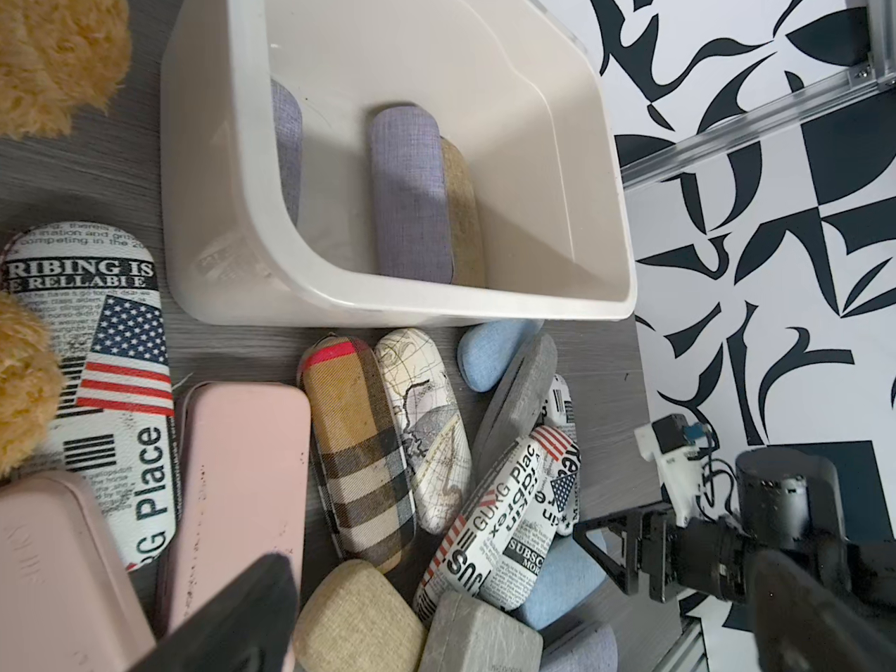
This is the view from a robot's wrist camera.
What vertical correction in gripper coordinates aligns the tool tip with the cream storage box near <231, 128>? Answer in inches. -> up: 2.7 inches
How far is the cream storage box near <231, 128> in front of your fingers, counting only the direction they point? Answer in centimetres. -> 11.7 centimetres
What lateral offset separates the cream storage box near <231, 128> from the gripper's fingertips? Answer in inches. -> left: 4.0 inches
